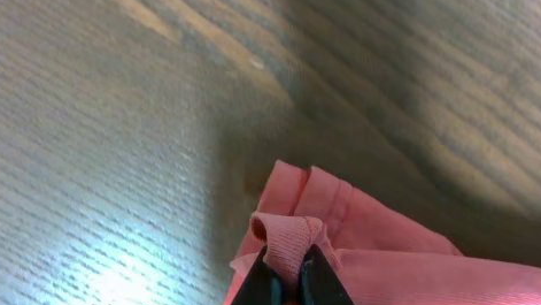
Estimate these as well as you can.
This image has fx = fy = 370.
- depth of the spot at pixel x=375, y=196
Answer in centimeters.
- approximately 17.3 centimeters
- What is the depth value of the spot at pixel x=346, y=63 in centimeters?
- approximately 17.4 centimeters
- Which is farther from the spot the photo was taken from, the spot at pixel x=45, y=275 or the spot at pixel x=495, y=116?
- the spot at pixel x=495, y=116
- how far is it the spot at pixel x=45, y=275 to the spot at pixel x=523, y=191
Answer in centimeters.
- approximately 22.1 centimeters
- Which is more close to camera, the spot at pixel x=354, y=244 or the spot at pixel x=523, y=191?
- the spot at pixel x=354, y=244
